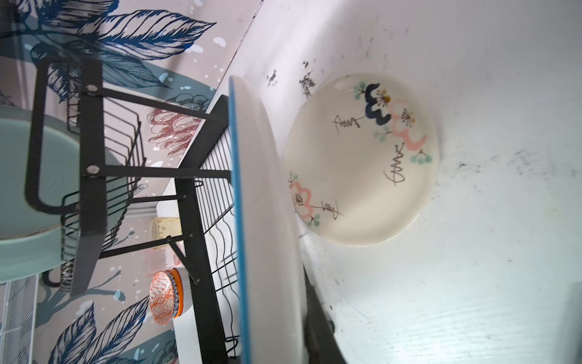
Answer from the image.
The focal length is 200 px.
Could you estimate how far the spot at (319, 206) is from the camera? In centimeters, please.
28.8 centimeters
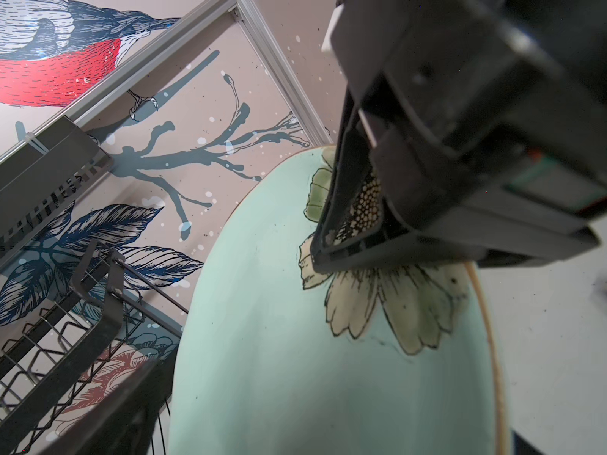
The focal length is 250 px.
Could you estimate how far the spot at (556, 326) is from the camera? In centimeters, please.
24.8 centimeters
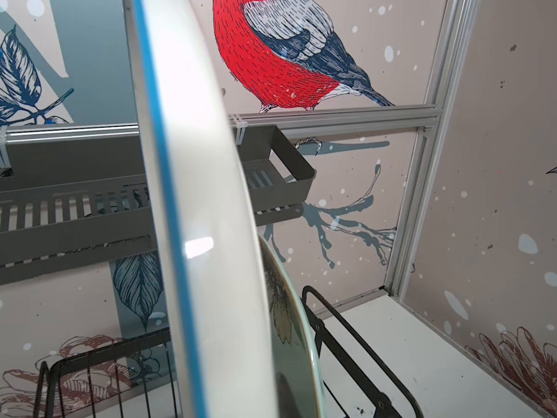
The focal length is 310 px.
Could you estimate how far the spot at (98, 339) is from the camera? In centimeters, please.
49.6 centimeters
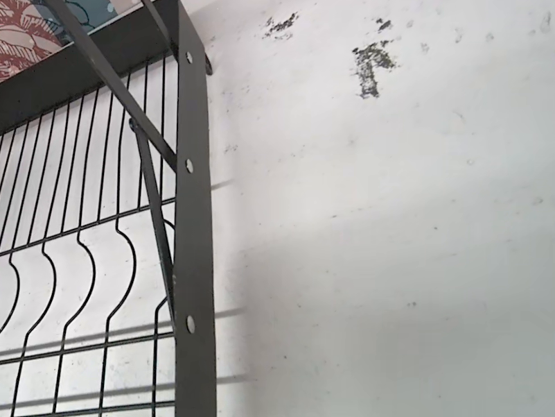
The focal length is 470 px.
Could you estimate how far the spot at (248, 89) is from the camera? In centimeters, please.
37.6 centimeters
